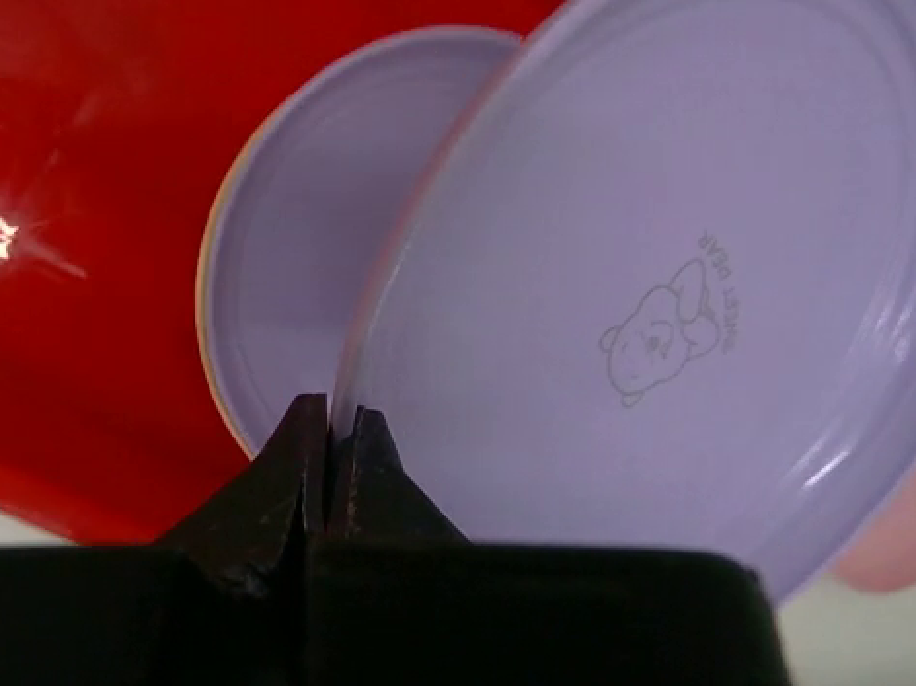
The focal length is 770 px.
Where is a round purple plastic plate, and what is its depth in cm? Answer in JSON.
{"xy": [314, 195], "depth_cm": 28.1}
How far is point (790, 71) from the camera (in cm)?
16.1
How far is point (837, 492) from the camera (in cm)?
22.7
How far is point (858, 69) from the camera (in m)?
0.168
